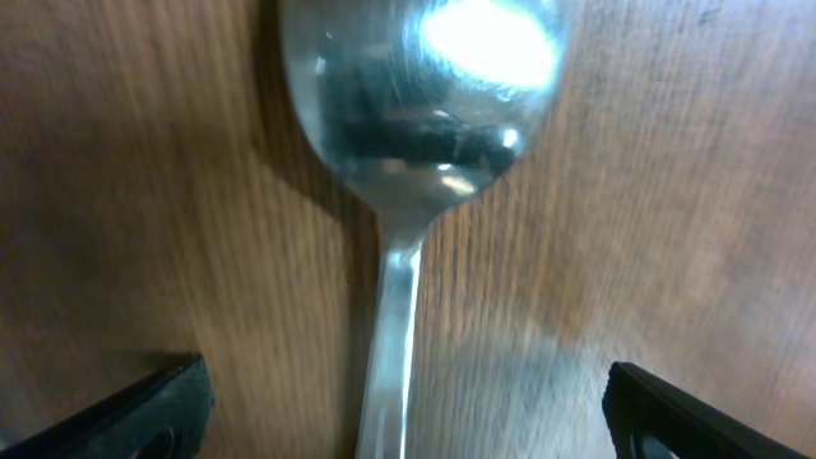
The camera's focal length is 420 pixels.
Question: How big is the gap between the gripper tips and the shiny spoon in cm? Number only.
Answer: 6.6

